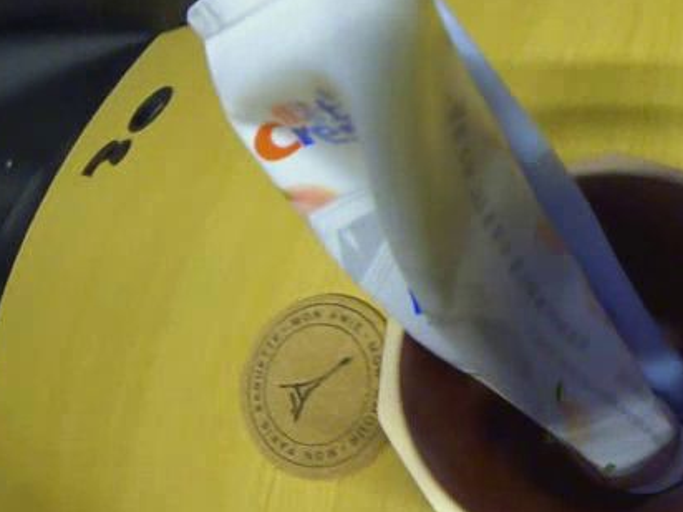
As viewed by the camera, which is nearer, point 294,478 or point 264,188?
point 294,478

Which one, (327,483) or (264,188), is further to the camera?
(264,188)

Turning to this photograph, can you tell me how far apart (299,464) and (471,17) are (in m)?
0.302

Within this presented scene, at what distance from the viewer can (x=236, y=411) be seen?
0.850 feet

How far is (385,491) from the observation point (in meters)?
0.202

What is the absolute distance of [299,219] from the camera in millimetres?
289

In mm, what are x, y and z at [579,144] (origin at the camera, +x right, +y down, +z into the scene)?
(106, -60, 224)

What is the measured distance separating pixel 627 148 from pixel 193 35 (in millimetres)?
464

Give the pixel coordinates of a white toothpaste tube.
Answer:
(406,169)

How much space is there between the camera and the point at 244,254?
11.84 inches

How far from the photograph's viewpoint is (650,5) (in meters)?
0.245

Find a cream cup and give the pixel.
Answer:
(615,368)

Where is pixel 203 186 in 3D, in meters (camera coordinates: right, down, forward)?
(-0.098, -0.051, 0.354)

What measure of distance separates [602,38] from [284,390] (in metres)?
0.265

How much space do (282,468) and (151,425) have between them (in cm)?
10.6

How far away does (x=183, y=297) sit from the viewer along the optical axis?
0.316 meters

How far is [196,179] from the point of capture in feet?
1.188

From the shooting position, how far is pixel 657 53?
8.93 inches

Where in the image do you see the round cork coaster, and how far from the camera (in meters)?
[315,408], 0.234 meters
